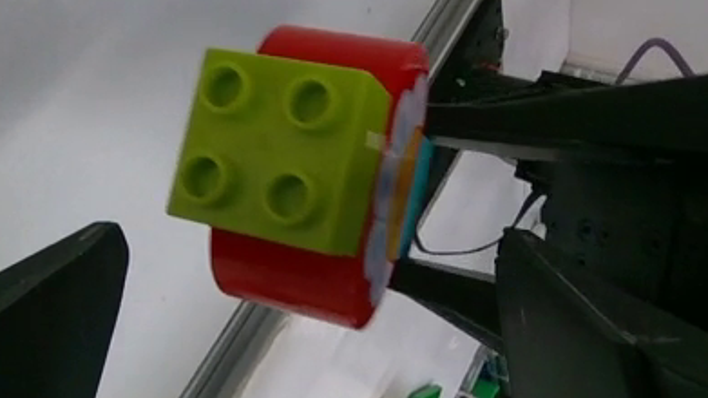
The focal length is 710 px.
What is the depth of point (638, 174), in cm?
18.6
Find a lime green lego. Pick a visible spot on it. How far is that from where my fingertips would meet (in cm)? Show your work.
Where the fingertips would meet: at (298, 243), depth ~ 14.9 cm
Lime green lego: at (285, 134), depth ~ 12.3 cm
Ahead = object depth - fingertip depth = 12.3 - 14.9 = -2.6 cm
Right of the fingertips ~ -0.1 cm
Down from the fingertips ~ -2.2 cm
Distance = sqrt(ahead**2 + right**2 + down**2) = sqrt((-2.6)**2 + (-0.1)**2 + (-2.2)**2) = 3.4 cm
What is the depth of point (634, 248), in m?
0.183
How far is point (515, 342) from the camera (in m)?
0.126
